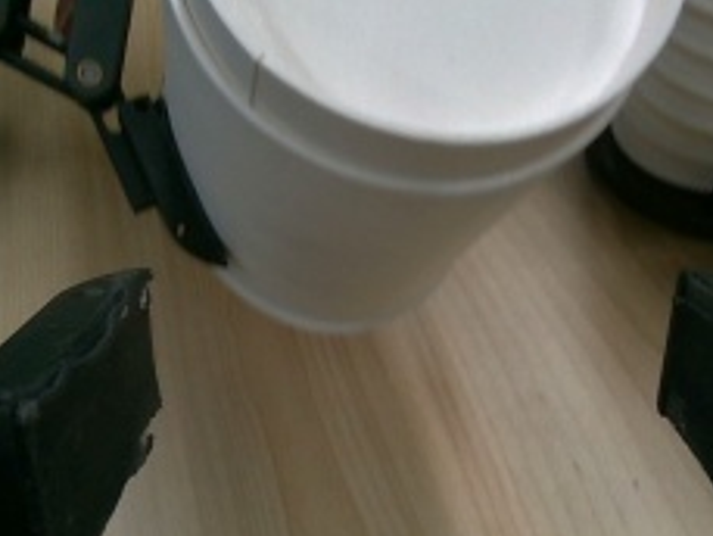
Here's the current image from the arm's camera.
(1) Quick one: depth of the surface at (353, 434)? Measure in millimetres. Roughly is fine.
Solution: 229 millimetres
(2) Give the depth of the surface at (396, 381) relative to the camera. Measure in millimetres. Roughly is fine.
Solution: 238 millimetres
(3) Could you estimate how far the surface at (166, 369) is from the camera? Measure in millimetres. Roughly is fine.
Solution: 254 millimetres
(4) What's the camera's distance to the surface at (238, 353)? Measure in millimetres. Roughly is fine.
Solution: 253 millimetres
(5) Looking at this photo, is the surface at (94, 98) or the surface at (459, 419) farther from where the picture was taken?
Solution: The surface at (459, 419)
